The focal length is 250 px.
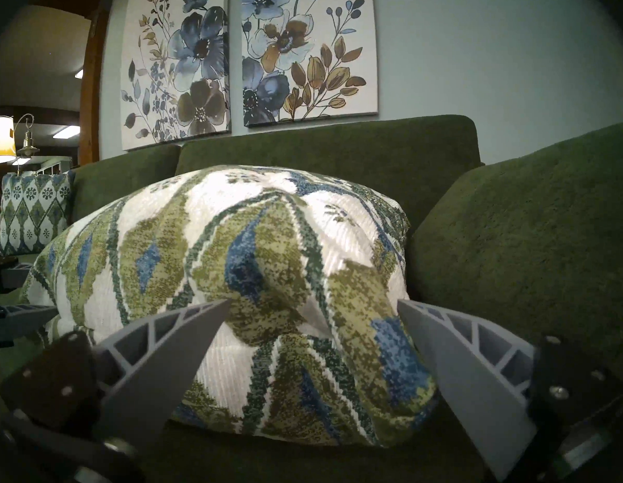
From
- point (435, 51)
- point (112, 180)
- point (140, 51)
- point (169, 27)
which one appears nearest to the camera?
point (435, 51)

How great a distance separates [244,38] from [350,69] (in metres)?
0.54

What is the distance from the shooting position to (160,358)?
0.07 meters

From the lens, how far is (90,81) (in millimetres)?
1384

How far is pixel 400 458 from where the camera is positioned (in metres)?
0.16

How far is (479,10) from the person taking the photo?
2.517 ft

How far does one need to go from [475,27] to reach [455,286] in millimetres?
1171

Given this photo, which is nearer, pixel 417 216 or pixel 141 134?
pixel 417 216

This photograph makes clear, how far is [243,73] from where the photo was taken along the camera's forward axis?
1.09 metres

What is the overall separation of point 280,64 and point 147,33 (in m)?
0.95

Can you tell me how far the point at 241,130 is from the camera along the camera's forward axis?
1.18 metres

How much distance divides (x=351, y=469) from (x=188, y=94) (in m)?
1.54

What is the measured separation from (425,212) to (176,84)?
1396 millimetres

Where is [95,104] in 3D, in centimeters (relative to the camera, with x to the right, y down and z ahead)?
(-151.0, -94.4, 143.9)

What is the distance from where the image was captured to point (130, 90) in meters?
1.30

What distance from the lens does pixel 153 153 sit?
924 mm

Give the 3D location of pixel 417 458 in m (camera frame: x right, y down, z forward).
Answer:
(0.078, 0.160, 0.159)

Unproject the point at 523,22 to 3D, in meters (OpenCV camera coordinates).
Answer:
(0.877, -0.899, 0.718)

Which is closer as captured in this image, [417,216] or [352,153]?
[417,216]

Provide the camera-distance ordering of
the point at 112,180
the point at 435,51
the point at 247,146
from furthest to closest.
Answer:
the point at 112,180
the point at 435,51
the point at 247,146

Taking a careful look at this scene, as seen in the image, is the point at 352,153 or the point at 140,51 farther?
the point at 140,51

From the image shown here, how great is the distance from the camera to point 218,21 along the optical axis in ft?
3.47

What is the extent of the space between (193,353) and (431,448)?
0.19 m
